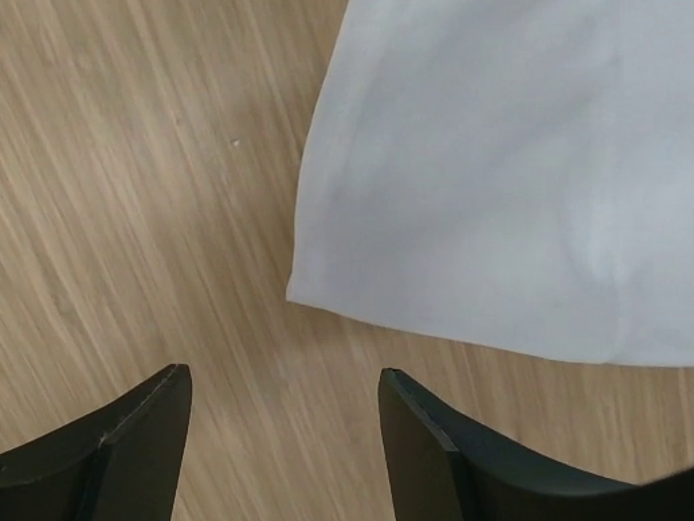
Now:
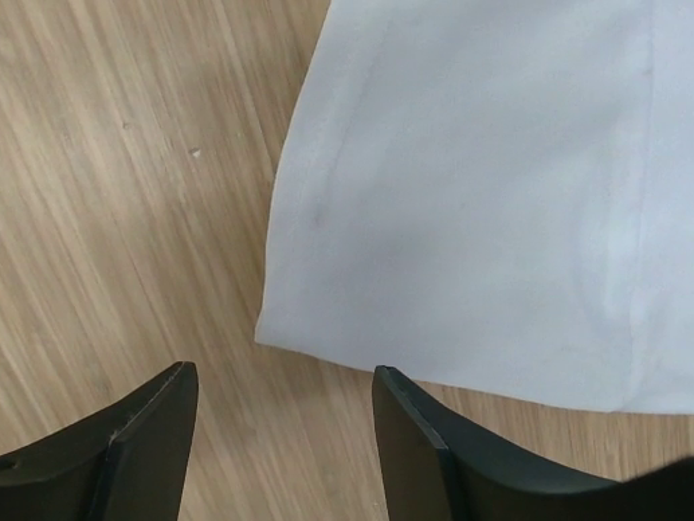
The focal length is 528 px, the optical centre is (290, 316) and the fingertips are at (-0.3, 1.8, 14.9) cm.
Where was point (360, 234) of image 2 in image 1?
[373, 208]
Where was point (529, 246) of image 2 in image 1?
[519, 217]
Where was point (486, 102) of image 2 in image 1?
[476, 95]
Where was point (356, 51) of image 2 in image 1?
[365, 54]
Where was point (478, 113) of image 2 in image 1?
[469, 105]
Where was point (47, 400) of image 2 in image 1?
[113, 356]
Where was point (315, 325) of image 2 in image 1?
[337, 286]
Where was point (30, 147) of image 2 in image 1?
[102, 141]
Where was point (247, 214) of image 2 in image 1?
[279, 192]
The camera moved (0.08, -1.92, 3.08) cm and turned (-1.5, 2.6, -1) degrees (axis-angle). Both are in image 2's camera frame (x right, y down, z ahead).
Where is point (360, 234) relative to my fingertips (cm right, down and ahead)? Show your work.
In image 1: (373, 208)
Lens distortion: small
Without the rotation = (373, 208) rotated by (1.5, -2.6, 1) degrees = (351, 195)
Disparity in y = 195 - 234 = -39 px
Pixels from centre = 195 - 316 = -121 px
Depth = (focal length * move down - pixels from centre * move ahead) / disparity = (528 * (-1.92) - (-121) * 3.08) / (-39) = (-1013.76 - (-372.68)) / (-39) = -641.08 / (-39) = 16.4 cm
Right of the camera = (x - centre x) * depth / focal length = (360 - 290) * 16.4 / 528 = 2.2 cm
Down from the camera = (y - centre y) * depth / focal length = (234 - 316) * 16.4 / 528 = -2.5 cm
From the fingertips = (right, down, depth) - fingertips = (2.2, -2.5, 16.4) - (-0.3, 1.8, 14.9) = (2.5, -4.3, 1.5) cm
Between the fingers? no
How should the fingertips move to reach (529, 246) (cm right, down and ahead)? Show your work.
In image 1: (519, 217)
Lens distortion: small
Without the rotation = (519, 217) rotated by (1.5, -2.6, 1) degrees = (494, 208)
Disparity in y = 208 - 246 = -38 px
Pixels from centre = 208 - 316 = -108 px
Depth = (focal length * move down - pixels from centre * move ahead) / disparity = (528 * (-1.92) - (-108) * 3.08) / (-38) = (-1013.76 - (-332.64)) / (-38) = -681.12 / (-38) = 17.9 cm
Right of the camera = (x - centre x) * depth / focal length = (529 - 290) * 17.9 / 528 = 8.1 cm
Down from the camera = (y - centre y) * depth / focal length = (246 - 316) * 17.9 / 528 = -2.4 cm
From the fingertips = (right, down, depth) - fingertips = (8.1, -2.4, 17.9) - (-0.3, 1.8, 14.9) = (8.4, -4.2, 3.0) cm
Between the fingers? no
